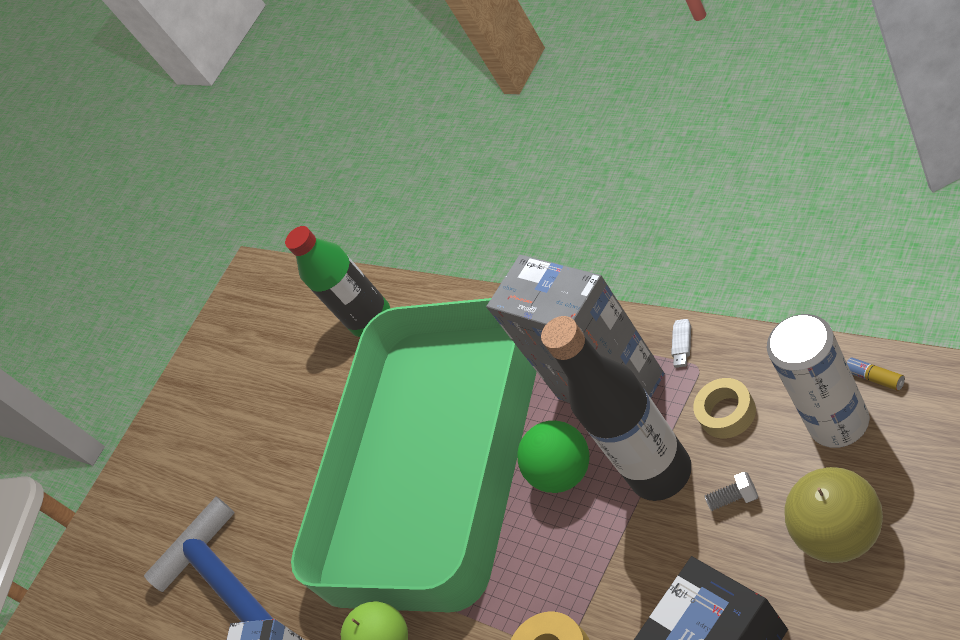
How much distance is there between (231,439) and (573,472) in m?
0.463

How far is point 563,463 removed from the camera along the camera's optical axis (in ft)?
3.748

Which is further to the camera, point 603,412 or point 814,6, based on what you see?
point 814,6

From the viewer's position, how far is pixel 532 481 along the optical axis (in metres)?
1.158

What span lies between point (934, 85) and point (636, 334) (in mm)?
1058

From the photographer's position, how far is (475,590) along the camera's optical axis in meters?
1.156

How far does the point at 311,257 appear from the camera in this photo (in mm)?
1342

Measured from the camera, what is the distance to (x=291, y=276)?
1.549 metres

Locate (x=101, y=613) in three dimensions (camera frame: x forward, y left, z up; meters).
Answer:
(1.372, 0.408, -0.317)

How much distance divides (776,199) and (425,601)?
136.0cm

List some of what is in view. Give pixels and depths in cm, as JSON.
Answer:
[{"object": "ball", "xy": [553, 456], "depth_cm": 114.2}, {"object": "bottle", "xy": [618, 414], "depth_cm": 103.4}]

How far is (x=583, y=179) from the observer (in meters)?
2.546

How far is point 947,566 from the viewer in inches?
38.87

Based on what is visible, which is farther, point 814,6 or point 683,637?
point 814,6

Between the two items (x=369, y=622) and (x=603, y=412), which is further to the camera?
(x=369, y=622)

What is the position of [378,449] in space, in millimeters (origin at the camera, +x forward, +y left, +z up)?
(1320, 105, -134)

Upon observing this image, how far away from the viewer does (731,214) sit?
2.319 m

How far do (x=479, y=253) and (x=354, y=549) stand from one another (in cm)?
135.7
